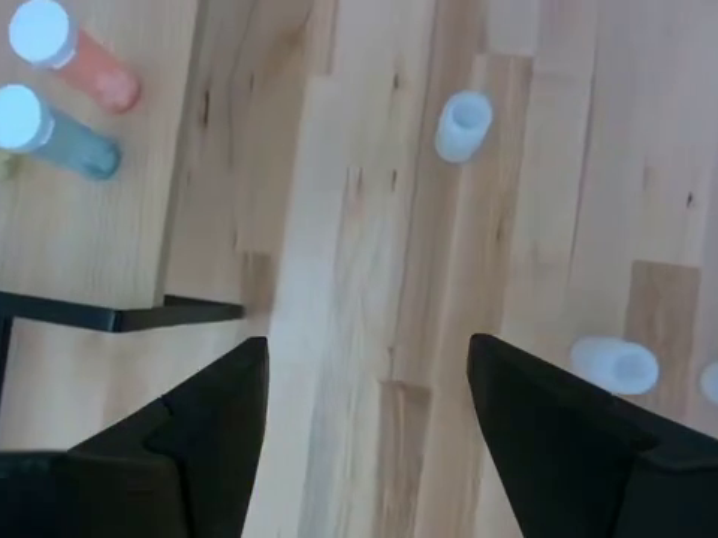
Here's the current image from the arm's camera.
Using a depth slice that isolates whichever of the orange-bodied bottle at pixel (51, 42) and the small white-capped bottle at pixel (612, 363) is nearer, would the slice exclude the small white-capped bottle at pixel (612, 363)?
yes
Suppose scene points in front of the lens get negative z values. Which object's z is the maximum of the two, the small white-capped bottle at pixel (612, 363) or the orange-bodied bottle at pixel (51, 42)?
the orange-bodied bottle
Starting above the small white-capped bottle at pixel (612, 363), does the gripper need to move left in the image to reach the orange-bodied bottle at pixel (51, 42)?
yes
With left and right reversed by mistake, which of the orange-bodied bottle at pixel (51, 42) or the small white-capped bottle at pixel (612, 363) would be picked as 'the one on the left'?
the small white-capped bottle
